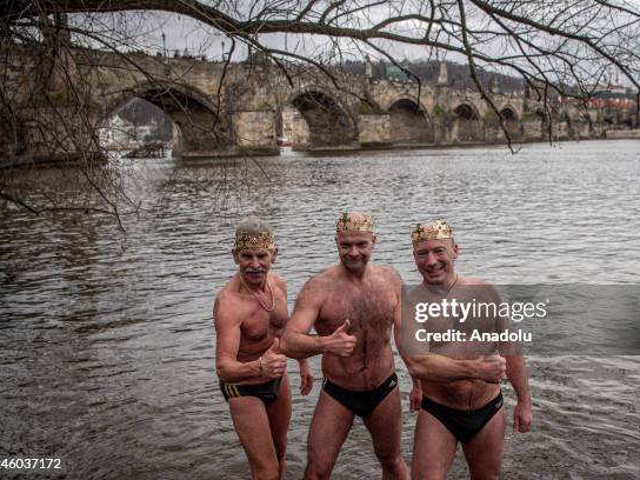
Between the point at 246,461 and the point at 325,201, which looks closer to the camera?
the point at 246,461

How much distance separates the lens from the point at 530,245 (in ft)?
44.2

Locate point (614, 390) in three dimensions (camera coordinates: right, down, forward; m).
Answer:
(2.46, 1.25, 6.25)

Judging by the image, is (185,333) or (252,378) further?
(185,333)

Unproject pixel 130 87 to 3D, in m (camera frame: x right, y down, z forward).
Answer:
(-1.56, -1.25, 6.26)

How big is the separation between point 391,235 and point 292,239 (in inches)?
77.6

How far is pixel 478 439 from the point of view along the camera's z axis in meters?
3.78

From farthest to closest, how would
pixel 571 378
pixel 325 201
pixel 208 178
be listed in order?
pixel 208 178 → pixel 325 201 → pixel 571 378

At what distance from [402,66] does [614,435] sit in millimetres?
3351

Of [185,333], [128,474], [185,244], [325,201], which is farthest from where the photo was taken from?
[325,201]

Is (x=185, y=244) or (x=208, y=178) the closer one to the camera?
(x=185, y=244)

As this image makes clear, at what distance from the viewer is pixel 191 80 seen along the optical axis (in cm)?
4888

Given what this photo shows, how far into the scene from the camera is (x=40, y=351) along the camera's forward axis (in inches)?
308

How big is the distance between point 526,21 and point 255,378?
309 centimetres

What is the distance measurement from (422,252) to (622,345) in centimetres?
461

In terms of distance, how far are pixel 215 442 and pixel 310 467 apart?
1.63 meters

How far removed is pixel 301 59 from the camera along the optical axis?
19.9 feet

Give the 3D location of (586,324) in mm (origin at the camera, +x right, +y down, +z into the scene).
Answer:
(2889, 912, 8142)

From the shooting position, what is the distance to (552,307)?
8.96 m

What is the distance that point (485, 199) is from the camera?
2168 centimetres

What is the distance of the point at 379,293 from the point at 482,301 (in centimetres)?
57

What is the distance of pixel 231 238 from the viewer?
1516 centimetres

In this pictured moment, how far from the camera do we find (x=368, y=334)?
4077 millimetres
